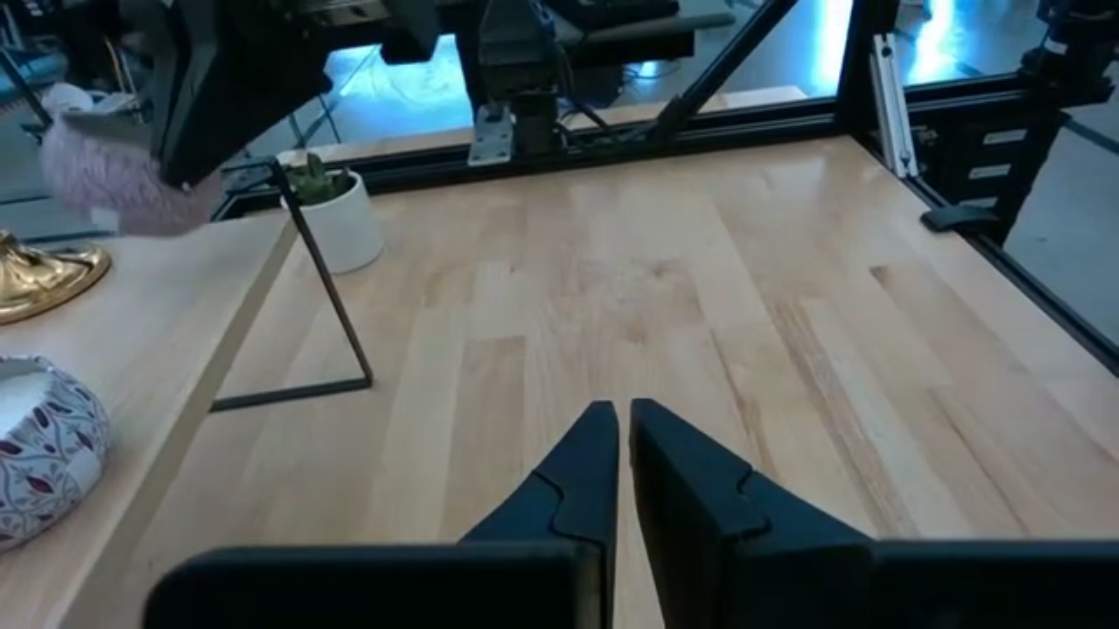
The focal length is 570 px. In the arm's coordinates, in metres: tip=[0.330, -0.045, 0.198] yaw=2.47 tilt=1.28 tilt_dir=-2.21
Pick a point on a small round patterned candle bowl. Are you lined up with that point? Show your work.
Small round patterned candle bowl: pixel (53, 413)
Going straight down, the gripper lands: below the picture
Error right in the picture ≈ -0.169 m
Error up in the picture ≈ 0.043 m
Picture right, in the arm's axes = (cos(yaw), sin(yaw)) = (cos(2.47), sin(2.47)) = (-0.783, 0.622)
Picture up, in the arm's axes = (-sin(yaw), cos(yaw)) = (-0.622, -0.783)
Move = error right * picture right + error up * picture up = -0.169 * (-0.783, 0.622) + 0.043 * (-0.622, -0.783) = (0.106, -0.139) m
Goal = tip + move = (0.330, -0.045) + (0.106, -0.139) = (0.436, -0.184) m
Distance to move = sqrt(0.106^2 + (-0.139)^2) = 0.175 m
Lined up (within 0.02 m)? 0.175 >= 0.02, so no
